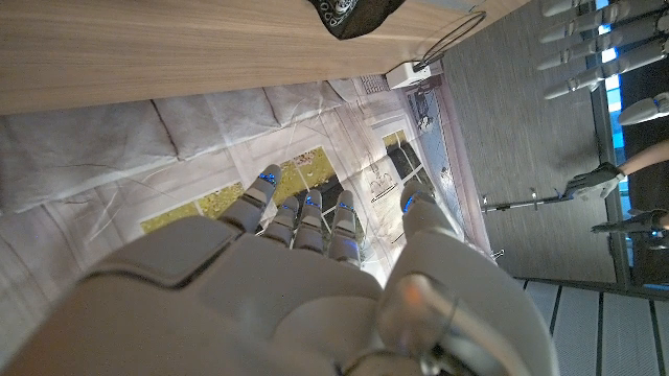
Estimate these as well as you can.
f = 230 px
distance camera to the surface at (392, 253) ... 55.9 centimetres.
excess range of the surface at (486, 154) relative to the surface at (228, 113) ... 137.5 centimetres.
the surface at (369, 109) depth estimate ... 64.2 centimetres.
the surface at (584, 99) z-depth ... 139.0 centimetres.
